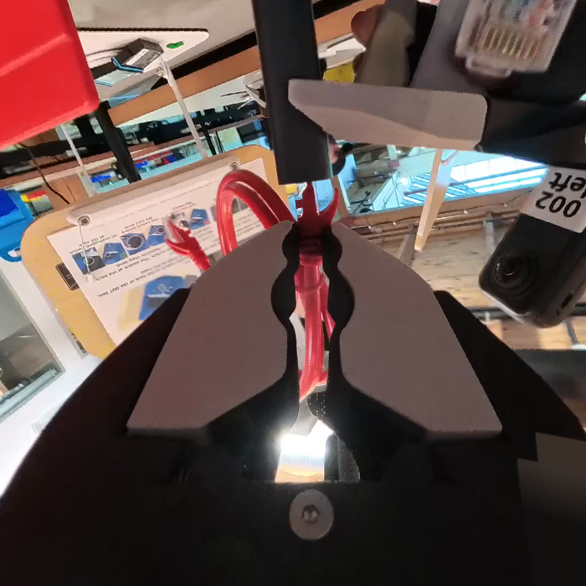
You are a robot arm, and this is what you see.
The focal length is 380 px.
What is the distance between the camera and the spot at pixel 178,65? I need it in cm. Round it.
Answer:
59 centimeters from the camera.
Depth estimate for the spot at pixel 52,43, please. I need it in cm. Round it.
Answer:
14 centimeters, roughly.
How far into the scene is the spot at pixel 85,429, counting from the camera? I need it in cm. Round it.
Answer:
7 centimeters.
How far away does the spot at pixel 266,154 sit from the point where this was shot? I need it in cm. Round it.
Answer:
It's roughly 53 centimeters from the lens.
The spot at pixel 395,132 is how far from the camera? I need it in cm. Round it.
Answer:
The spot at pixel 395,132 sits about 10 centimeters away.
Does the spot at pixel 583,399 lie farther from the camera than the spot at pixel 319,360?
Answer:
Yep.
